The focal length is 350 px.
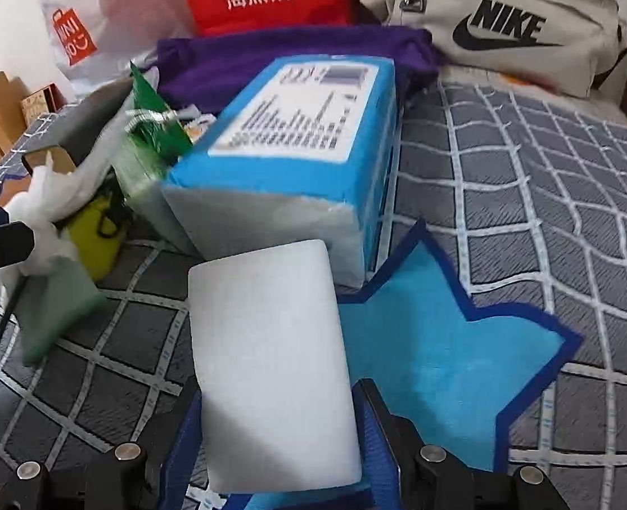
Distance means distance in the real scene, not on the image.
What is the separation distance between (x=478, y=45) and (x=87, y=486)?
1.571 feet

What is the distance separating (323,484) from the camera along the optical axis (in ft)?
0.29

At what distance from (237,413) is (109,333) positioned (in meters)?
0.10

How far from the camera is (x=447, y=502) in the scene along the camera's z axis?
54mm

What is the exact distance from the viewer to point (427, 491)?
6.2 cm

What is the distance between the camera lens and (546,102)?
29.2 cm

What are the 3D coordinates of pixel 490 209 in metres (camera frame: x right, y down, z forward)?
(0.103, -0.029, 0.182)

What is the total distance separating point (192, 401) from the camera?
9.3 cm

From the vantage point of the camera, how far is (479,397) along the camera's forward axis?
0.11 m

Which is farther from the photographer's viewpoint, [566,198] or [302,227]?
[566,198]

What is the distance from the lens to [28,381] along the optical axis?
141 mm

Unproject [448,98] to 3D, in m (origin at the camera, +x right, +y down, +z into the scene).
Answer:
(0.127, -0.148, 0.283)

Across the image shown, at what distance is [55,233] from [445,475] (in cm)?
20.3

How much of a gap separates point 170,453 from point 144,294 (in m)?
0.12

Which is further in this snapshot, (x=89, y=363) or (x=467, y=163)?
(x=467, y=163)

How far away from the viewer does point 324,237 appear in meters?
0.14
